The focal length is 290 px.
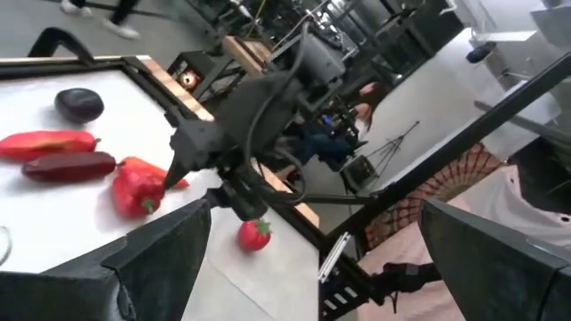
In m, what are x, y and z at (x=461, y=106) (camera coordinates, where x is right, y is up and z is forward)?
(3.146, 1.035, 5.203)

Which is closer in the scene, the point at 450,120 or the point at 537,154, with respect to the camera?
the point at 537,154

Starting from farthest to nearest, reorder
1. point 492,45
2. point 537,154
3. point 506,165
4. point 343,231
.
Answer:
point 492,45 → point 537,154 → point 506,165 → point 343,231

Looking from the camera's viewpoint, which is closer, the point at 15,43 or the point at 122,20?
the point at 15,43

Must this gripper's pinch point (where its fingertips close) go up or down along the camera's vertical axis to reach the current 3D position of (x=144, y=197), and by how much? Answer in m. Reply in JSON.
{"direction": "down", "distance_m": 0.034}

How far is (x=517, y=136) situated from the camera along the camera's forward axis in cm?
409.9

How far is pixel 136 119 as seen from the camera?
0.644 meters

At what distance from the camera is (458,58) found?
5.084 m

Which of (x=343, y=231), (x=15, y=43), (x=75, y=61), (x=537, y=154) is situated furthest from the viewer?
(x=537, y=154)

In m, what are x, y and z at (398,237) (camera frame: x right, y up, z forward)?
(1.187, -0.799, 3.105)

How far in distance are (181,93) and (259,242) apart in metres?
0.550

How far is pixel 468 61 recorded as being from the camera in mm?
5048

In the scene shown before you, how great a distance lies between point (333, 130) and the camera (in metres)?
2.579

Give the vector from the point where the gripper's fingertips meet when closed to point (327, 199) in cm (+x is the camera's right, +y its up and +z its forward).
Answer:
(10.1, -8.1, 70.0)

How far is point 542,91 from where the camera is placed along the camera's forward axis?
635mm

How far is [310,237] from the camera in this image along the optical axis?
0.863m

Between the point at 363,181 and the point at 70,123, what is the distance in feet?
18.848

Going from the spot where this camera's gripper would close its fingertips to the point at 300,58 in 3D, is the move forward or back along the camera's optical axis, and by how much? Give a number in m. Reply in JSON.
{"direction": "forward", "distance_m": 0.211}

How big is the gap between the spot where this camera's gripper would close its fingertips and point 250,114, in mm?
232

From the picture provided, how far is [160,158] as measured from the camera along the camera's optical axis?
616mm

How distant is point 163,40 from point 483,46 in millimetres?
5093

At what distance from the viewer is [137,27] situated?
3.348 meters

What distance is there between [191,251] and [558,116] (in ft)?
16.989

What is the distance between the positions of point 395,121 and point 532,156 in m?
2.168

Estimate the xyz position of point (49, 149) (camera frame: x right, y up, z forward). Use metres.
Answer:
(-0.338, 0.020, 0.405)

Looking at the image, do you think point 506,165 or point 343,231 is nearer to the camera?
point 343,231

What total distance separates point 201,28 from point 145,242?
18.236ft
